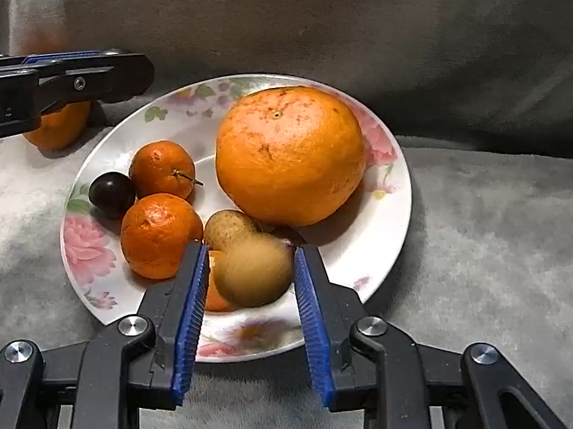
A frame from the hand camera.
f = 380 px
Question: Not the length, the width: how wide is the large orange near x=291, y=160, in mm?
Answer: 68 millimeters.

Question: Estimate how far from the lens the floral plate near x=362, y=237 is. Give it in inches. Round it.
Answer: 6 inches.

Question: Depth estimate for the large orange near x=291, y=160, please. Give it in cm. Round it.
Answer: 15 centimeters.

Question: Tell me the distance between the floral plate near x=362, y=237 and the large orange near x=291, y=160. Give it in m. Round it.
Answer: 0.05 meters.

